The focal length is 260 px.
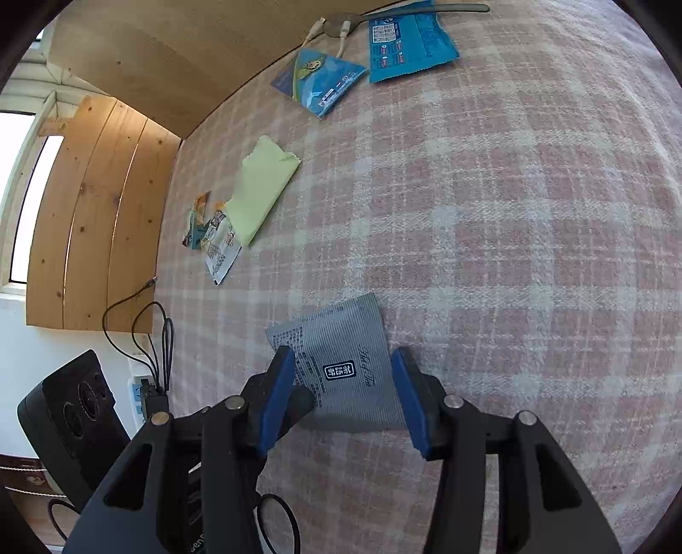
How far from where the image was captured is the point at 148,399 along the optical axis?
11.35 inches

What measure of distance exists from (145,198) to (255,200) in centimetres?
33.1

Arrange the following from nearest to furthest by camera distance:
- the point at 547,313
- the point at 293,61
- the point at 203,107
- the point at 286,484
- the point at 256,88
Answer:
the point at 547,313
the point at 286,484
the point at 293,61
the point at 256,88
the point at 203,107

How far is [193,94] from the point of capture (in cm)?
27.3

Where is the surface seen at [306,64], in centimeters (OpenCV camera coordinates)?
(-3.3, -20.1, 17.6)

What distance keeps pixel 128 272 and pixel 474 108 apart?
0.485 meters

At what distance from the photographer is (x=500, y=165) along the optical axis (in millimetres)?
101

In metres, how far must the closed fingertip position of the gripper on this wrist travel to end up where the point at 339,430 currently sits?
0.053

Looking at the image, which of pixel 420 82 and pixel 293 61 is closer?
pixel 420 82

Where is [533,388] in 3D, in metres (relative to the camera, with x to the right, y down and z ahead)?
(0.084, 0.046, 0.086)

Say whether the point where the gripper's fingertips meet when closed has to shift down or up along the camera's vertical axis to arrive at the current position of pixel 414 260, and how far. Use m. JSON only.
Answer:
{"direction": "up", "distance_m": 0.048}

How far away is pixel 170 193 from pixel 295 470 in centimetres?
45.1

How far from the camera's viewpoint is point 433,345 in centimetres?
11.6

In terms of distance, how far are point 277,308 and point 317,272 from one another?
4.2cm

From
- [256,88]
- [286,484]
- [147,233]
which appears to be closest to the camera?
[286,484]

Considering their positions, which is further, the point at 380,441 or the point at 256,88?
the point at 256,88

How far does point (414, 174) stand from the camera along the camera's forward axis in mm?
128

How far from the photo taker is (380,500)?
119mm

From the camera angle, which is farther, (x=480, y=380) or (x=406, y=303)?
(x=406, y=303)

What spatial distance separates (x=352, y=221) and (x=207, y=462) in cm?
13.4

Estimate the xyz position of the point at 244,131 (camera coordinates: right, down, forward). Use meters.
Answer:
(-0.106, -0.167, 0.237)

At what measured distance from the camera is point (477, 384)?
102 mm

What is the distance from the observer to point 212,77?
247 mm

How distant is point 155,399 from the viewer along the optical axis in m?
0.297

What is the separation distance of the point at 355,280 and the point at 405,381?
0.211ft

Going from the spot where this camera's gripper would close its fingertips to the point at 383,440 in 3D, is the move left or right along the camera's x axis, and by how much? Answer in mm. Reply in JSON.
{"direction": "right", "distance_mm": 22}

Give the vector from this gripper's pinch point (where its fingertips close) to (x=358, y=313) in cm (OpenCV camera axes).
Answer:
(0.7, -2.2, 0.5)
